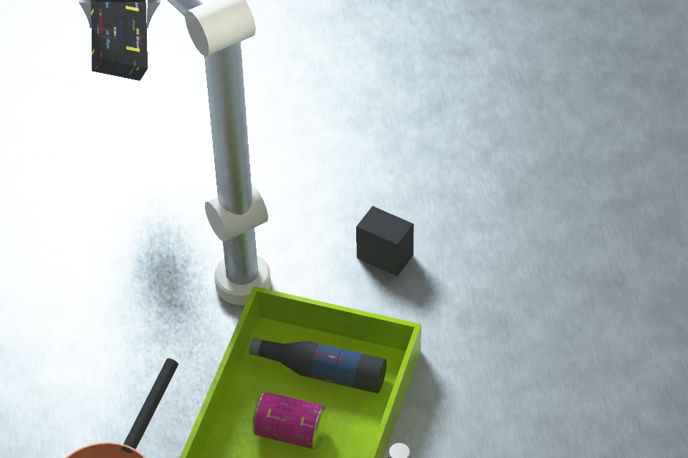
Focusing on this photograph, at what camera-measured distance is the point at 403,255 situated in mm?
3464

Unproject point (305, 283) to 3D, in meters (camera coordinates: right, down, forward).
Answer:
(-0.068, 0.096, 3.476)

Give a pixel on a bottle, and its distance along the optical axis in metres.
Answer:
(325, 363), 3.288 metres

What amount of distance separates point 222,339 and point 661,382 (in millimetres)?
755

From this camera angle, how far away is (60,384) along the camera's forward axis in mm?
3342

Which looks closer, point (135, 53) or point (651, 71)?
point (135, 53)

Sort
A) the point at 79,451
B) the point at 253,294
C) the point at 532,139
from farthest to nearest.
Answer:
the point at 532,139, the point at 253,294, the point at 79,451

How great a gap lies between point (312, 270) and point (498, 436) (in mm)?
479

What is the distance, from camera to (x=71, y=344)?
11.146 ft

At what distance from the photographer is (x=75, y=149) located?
3.699 m

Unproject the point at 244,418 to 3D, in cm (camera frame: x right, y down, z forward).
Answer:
(-16.8, 31.9, 328.4)

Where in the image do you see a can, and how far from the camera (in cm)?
(289, 420), 319.7 cm

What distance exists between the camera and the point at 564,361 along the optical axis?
131.99 inches

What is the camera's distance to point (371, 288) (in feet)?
11.371

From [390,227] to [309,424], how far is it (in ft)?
1.408

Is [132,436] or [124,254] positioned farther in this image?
[124,254]

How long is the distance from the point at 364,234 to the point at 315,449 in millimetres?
425

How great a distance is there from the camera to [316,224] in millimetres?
3566

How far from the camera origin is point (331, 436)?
325.6 cm
